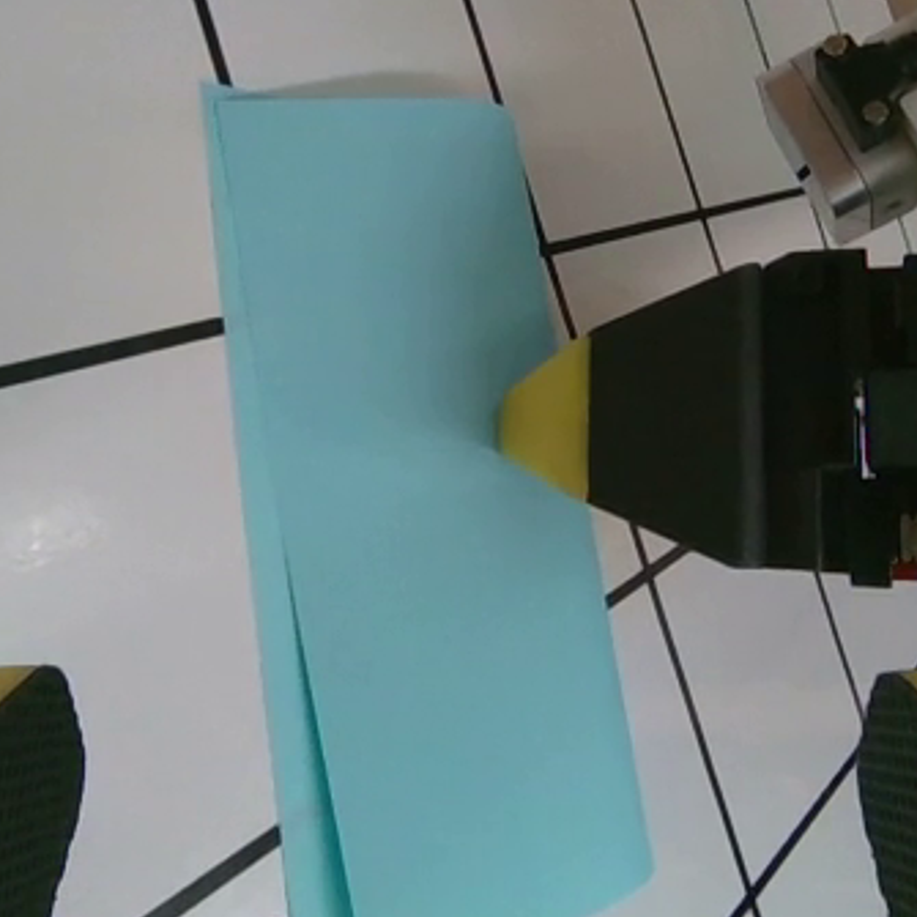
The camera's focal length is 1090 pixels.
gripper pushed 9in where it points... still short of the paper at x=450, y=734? no
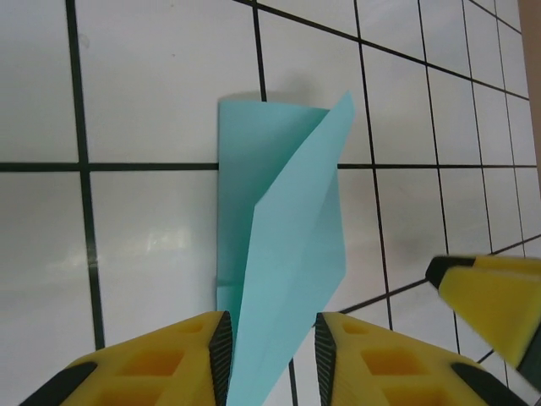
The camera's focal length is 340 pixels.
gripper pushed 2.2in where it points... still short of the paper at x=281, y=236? yes
